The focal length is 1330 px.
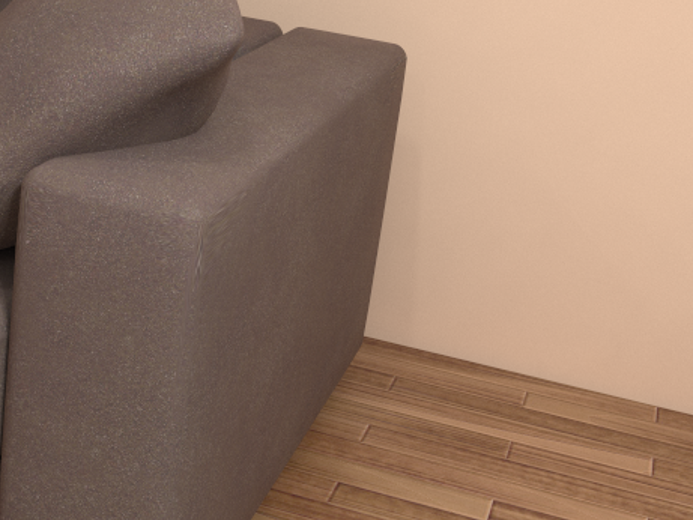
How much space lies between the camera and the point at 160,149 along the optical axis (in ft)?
5.99

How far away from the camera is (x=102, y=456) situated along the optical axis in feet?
5.80

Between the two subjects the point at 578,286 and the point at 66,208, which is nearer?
the point at 66,208

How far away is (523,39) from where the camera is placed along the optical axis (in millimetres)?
2907

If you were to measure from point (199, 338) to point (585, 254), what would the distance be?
4.92 feet

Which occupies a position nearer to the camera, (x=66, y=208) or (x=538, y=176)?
(x=66, y=208)

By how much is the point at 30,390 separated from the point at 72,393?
0.06m

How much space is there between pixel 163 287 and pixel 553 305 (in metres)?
1.58

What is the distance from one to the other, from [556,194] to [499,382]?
17.7 inches

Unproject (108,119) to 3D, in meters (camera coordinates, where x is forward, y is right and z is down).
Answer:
(1.72, -0.31, -0.18)

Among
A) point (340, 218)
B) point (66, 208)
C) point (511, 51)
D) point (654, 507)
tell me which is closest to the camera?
point (66, 208)

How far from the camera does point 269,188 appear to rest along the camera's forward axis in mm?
1895

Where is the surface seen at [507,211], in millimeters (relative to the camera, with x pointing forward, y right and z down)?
(3037, 362, -112)

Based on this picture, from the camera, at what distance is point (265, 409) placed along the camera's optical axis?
217 cm

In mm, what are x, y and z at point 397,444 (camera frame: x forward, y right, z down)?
(2743, 102, 373)

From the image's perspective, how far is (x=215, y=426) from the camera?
1887mm

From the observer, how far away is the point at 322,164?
2.19 metres

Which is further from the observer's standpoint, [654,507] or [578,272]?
[578,272]

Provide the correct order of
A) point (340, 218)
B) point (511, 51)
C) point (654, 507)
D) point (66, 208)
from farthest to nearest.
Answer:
point (511, 51), point (654, 507), point (340, 218), point (66, 208)

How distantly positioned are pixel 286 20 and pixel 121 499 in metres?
1.52

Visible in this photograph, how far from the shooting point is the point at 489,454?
2.76 m

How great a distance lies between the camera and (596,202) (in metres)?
2.98

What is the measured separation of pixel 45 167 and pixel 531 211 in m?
1.56
